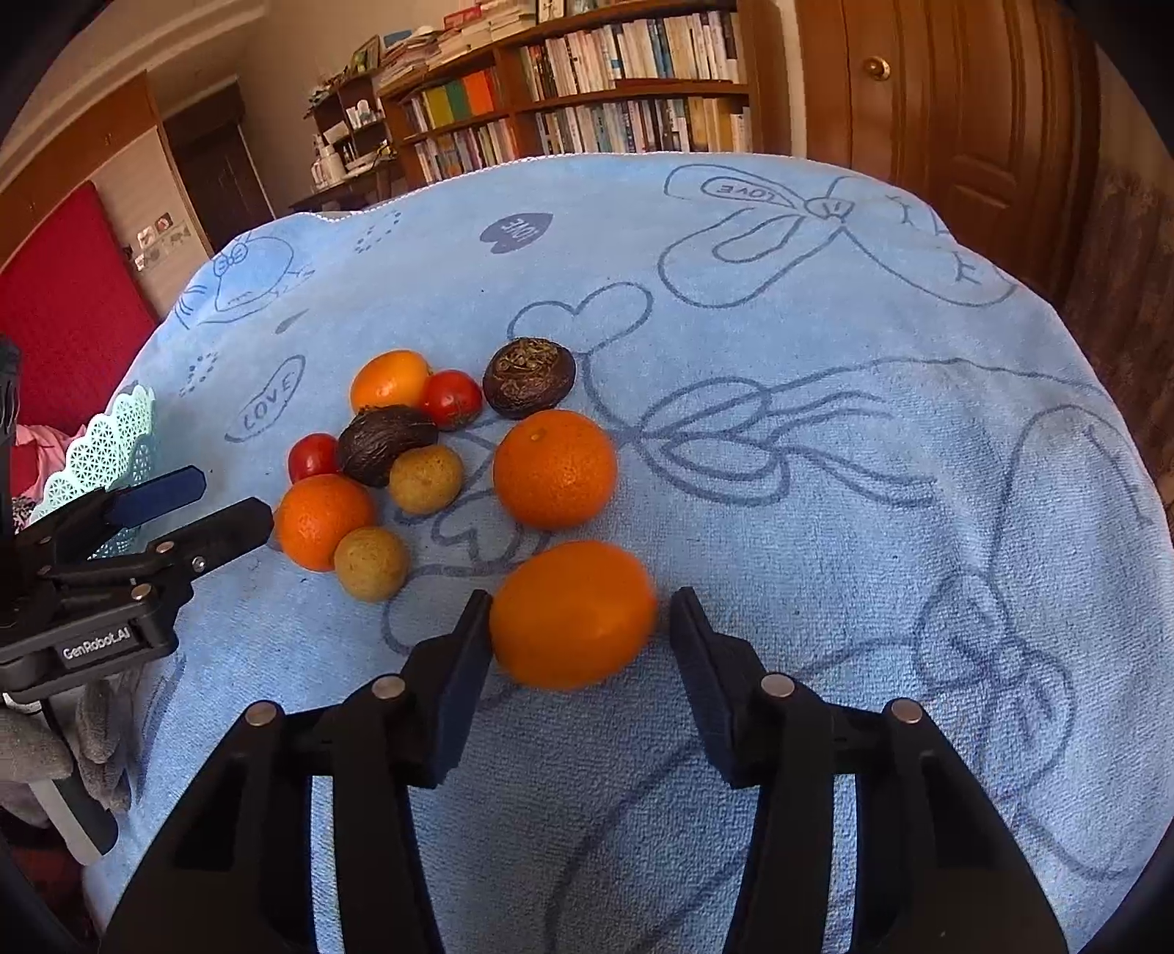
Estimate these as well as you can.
What would you say the width of the large smooth orange fruit at pixel <572, 614> is? Use a full sentence. The span of the large smooth orange fruit at pixel <572, 614> from edge to edge is 0.044 m.
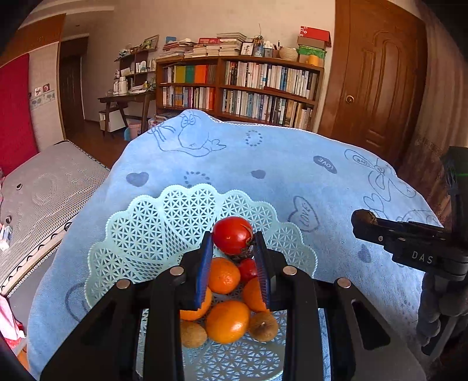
What would you say the width of the small red tomato at pixel <233, 233> is? Use a full sentence. The span of the small red tomato at pixel <233, 233> from edge to edge is 0.027 m.
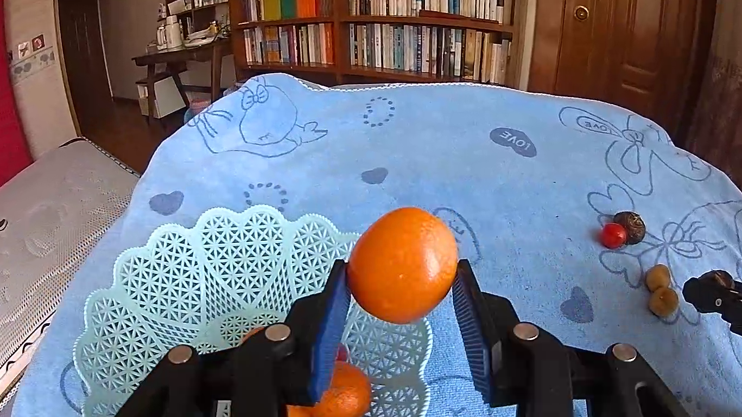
What would you say the width of the orange at pixel <401, 272> is? Use a full sentence. The span of the orange at pixel <401, 272> from edge to edge is 0.040 m.
